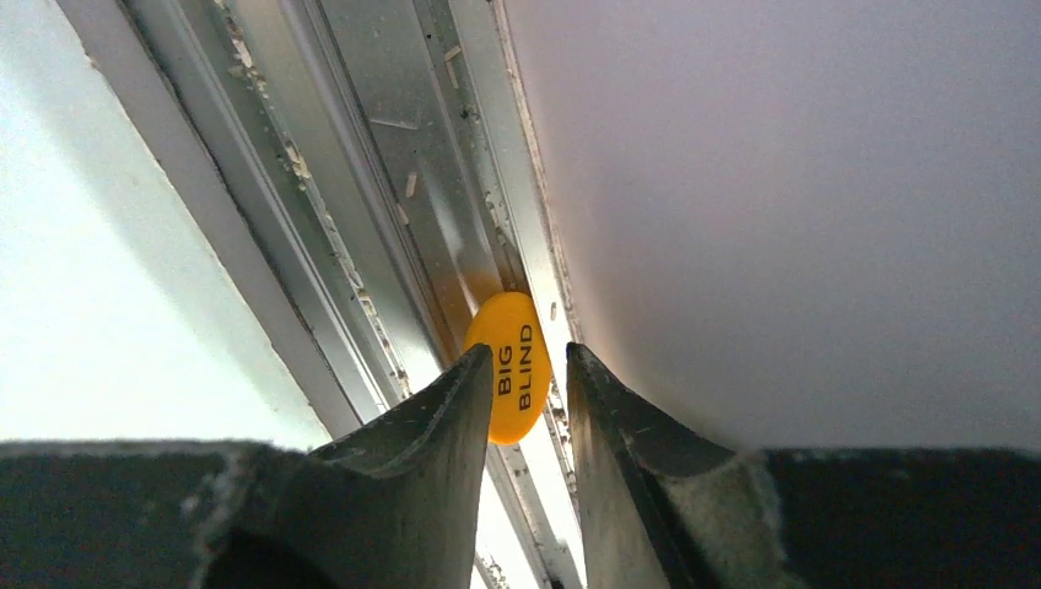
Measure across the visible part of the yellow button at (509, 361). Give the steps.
Physical size ~ 4.4 cm
Opposite edges: (492, 298), (528, 431)
Apparent size = sqrt((528 - 492)**2 + (431 - 298)**2) = 138 px
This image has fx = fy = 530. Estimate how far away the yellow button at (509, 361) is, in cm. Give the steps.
Depth = focal length * physical size / apparent size = 530 * 4.4 / 138 = 16.9 cm
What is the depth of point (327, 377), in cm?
13.2
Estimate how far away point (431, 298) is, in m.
0.157
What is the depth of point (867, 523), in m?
0.031
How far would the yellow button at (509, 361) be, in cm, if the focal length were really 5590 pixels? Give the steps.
Depth = focal length * physical size / apparent size = 5590 * 4.4 / 138 = 178.2 cm
